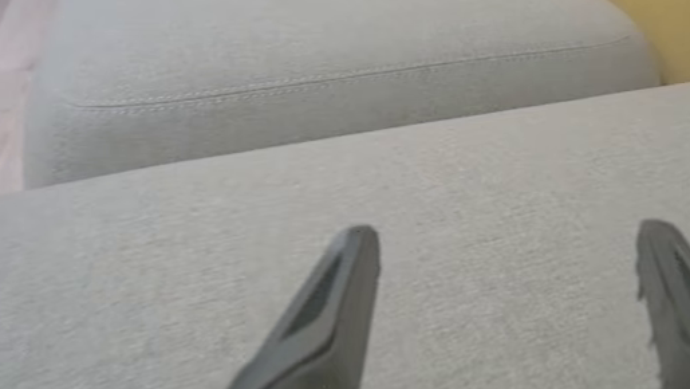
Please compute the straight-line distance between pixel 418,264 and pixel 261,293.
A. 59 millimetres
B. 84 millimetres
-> A.
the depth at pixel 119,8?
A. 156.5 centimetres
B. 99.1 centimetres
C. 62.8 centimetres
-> C.
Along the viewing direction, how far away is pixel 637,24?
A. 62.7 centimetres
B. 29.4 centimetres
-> A.
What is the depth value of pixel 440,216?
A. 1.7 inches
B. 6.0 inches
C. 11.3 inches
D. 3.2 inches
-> C.
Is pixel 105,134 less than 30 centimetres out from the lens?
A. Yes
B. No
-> B.
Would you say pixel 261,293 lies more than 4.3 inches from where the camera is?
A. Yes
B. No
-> A.
